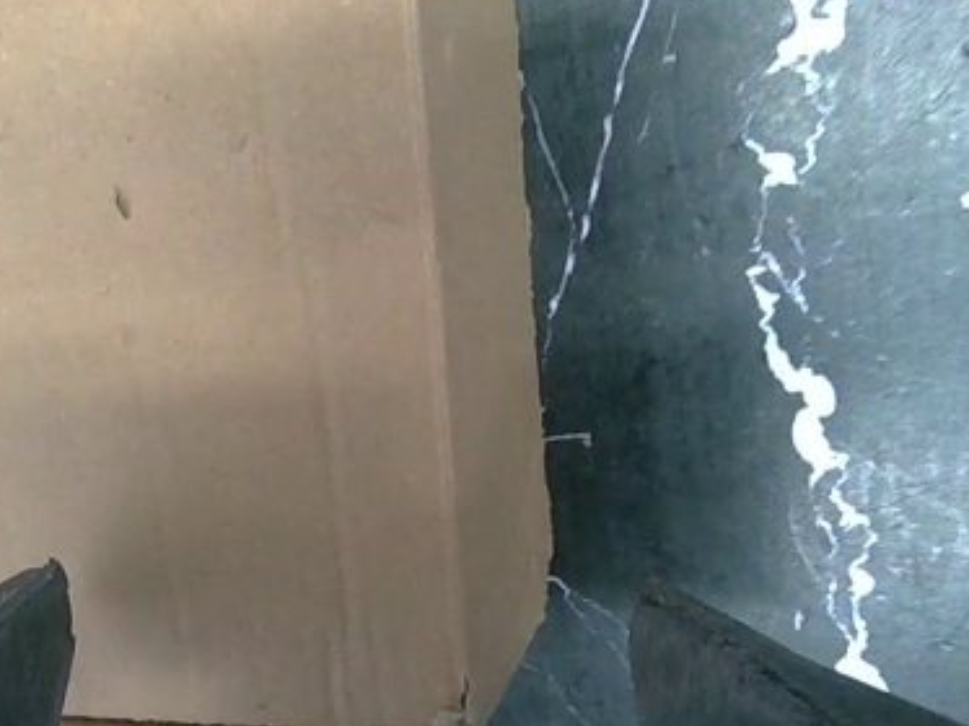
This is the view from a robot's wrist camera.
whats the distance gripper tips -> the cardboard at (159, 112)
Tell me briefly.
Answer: Looks like 7.1 centimeters.
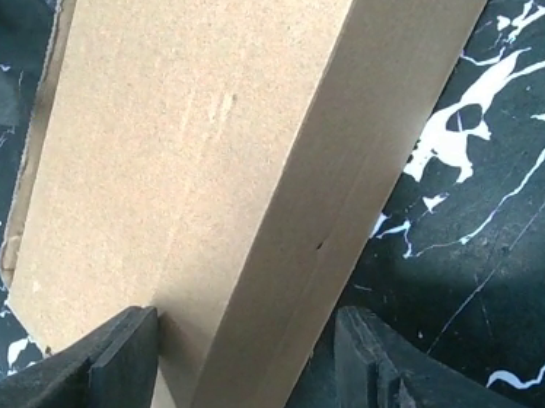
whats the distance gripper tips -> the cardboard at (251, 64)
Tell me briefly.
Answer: Looks like 6.3 centimeters.
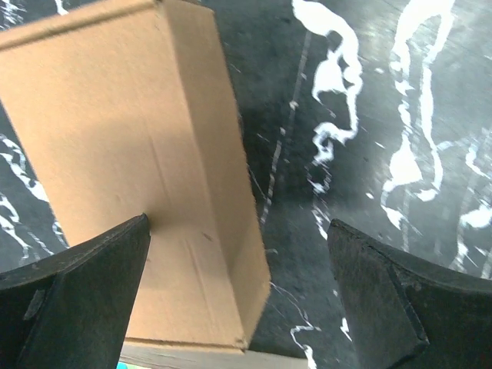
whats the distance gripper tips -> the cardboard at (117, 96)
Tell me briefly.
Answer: Looks like 7.9 centimeters.
